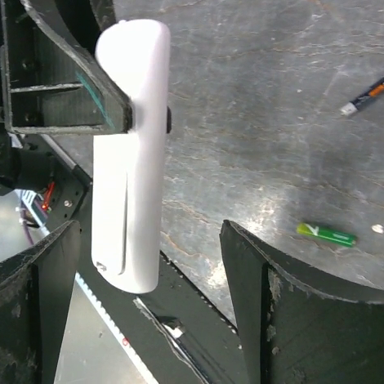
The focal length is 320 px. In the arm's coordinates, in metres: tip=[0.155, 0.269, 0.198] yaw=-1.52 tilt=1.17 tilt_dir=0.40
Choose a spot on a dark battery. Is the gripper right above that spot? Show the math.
Dark battery: pixel (368, 96)
Spot straight below the gripper: (276, 232)
Error right in the picture ≈ 0.082 m
Error up in the picture ≈ 0.104 m
Picture right, in the arm's axes = (cos(yaw), sin(yaw)) = (cos(-1.52), sin(-1.52)) = (0.051, -0.999)
Picture up, in the arm's axes = (-sin(yaw), cos(yaw)) = (0.999, 0.051)
Move = error right × picture right + error up × picture up = 0.082 × (0.051, -0.999) + 0.104 × (0.999, 0.051) = (0.108, -0.077) m
Goal = tip + move = (0.155, 0.269) + (0.108, -0.077) = (0.263, 0.192) m
Length of the move = √(0.108² + (-0.077)²) = 0.133 m
Lined up (within 0.02 m)? 0.133 ≥ 0.02, so no
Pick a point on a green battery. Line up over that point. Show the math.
Green battery: pixel (327, 233)
Spot straight below the gripper: (276, 232)
Error right in the picture ≈ 0.043 m
Error up in the picture ≈ -0.003 m
Picture right, in the arm's axes = (cos(yaw), sin(yaw)) = (cos(-1.52), sin(-1.52)) = (0.051, -0.999)
Picture up, in the arm's axes = (-sin(yaw), cos(yaw)) = (0.999, 0.051)
Move = error right × picture right + error up × picture up = 0.043 × (0.051, -0.999) + (-0.003) × (0.999, 0.051) = (-0.001, -0.043) m
Goal = tip + move = (0.155, 0.269) + (-0.001, -0.043) = (0.154, 0.226) m
Length of the move = √((-0.001)² + (-0.043)²) = 0.043 m
Lined up already (within 0.02 m)? 0.043 ≥ 0.02, so no
